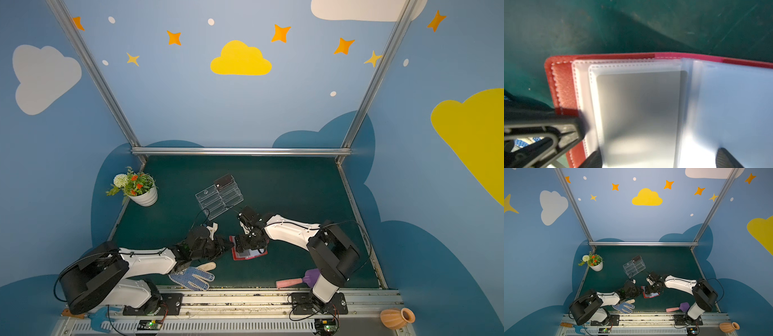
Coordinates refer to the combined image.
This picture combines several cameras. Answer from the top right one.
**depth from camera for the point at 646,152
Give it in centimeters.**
9.7 cm

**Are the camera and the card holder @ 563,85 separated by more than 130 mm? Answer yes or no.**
no

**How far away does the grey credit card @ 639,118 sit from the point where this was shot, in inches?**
3.5 in

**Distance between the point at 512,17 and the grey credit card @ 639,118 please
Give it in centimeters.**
16.2 cm

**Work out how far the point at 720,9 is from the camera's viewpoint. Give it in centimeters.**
7.3 cm

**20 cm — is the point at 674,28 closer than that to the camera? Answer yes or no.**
yes

